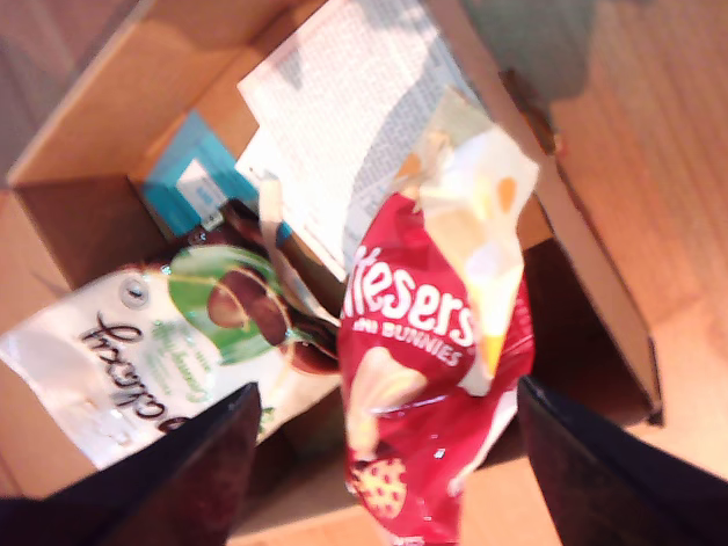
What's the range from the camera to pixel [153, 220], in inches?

Somewhere near 11.6 inches.

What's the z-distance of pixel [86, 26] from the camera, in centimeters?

It's about 28.4 centimeters away.

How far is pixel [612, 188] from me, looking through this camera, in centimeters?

About 19.9 centimeters from the camera.

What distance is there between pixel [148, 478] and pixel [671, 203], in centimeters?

Somewhere around 19.2 centimeters.

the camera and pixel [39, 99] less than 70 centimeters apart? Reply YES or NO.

YES

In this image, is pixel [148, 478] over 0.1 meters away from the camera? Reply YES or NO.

NO

